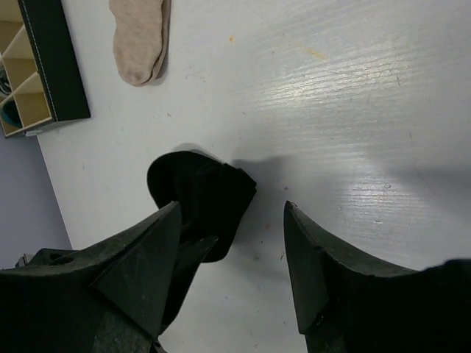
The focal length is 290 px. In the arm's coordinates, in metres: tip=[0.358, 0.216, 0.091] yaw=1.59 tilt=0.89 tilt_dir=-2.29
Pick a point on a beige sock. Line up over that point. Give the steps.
Beige sock: at (141, 34)
Going straight down, the gripper lands at: (309, 174)
Error right in the picture: about -0.179 m
Error up in the picture: about 0.105 m
Picture right, in the arm's axes = (cos(yaw), sin(yaw)) = (cos(1.59), sin(1.59)) = (-0.019, 1.000)
Picture up, in the arm's axes = (-sin(yaw), cos(yaw)) = (-1.000, -0.019)
Move = error right * picture right + error up * picture up = -0.179 * (-0.019, 1.000) + 0.105 * (-1.000, -0.019) = (-0.102, -0.181) m
New position = tip + move = (0.358, 0.216) + (-0.102, -0.181) = (0.256, 0.035) m
Length of the move = sqrt((-0.102)^2 + (-0.181)^2) = 0.208 m
Already lined up (within 0.02 m)? 0.208 >= 0.02, so no
